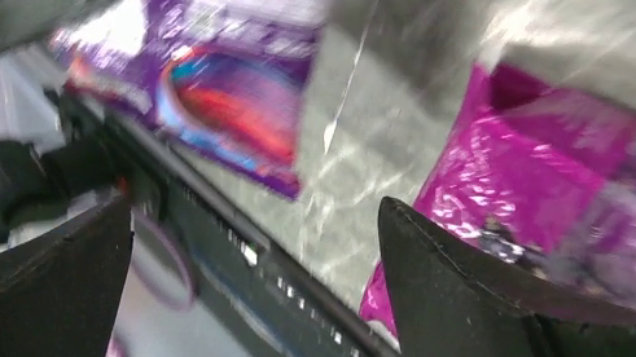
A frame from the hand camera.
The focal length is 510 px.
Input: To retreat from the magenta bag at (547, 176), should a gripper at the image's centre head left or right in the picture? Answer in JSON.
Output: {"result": "left"}
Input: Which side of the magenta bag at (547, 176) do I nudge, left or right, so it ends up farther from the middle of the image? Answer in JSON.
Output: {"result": "left"}
